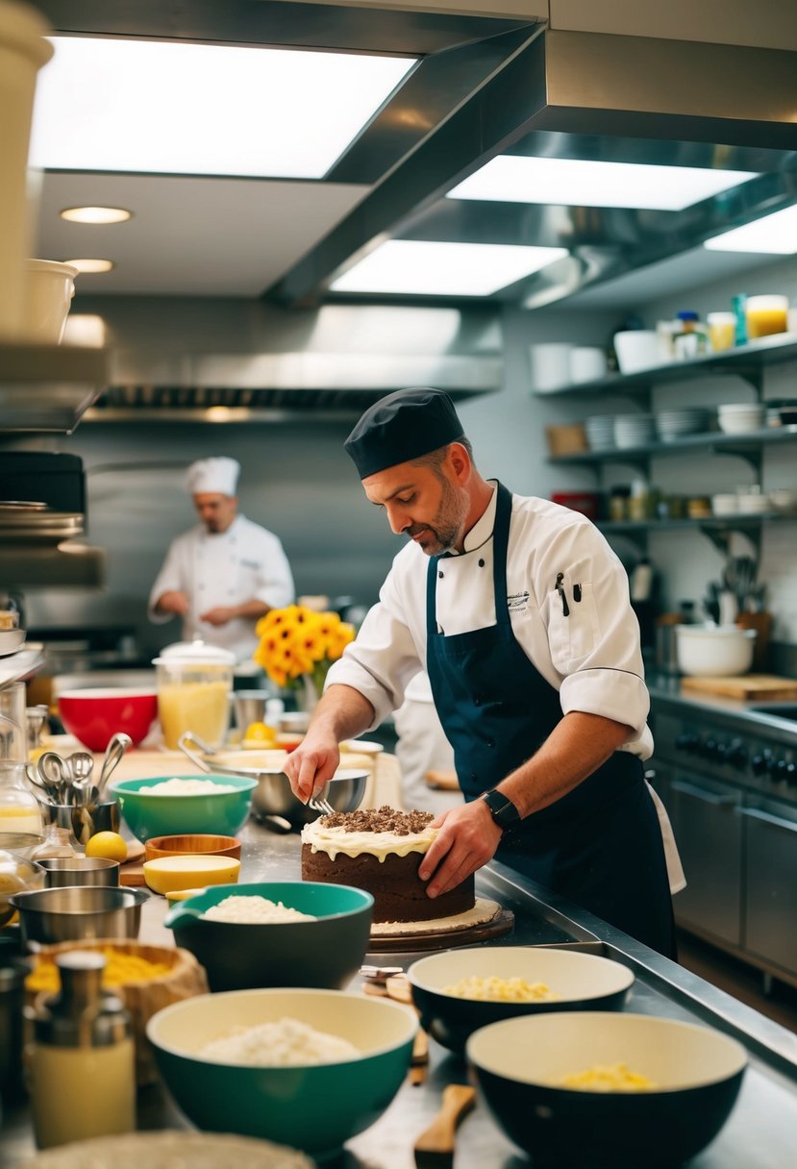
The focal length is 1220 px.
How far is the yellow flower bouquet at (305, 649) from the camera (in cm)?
361.1
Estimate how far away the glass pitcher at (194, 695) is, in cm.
338.1
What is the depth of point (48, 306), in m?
1.306
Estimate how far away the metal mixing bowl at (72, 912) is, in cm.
144.5
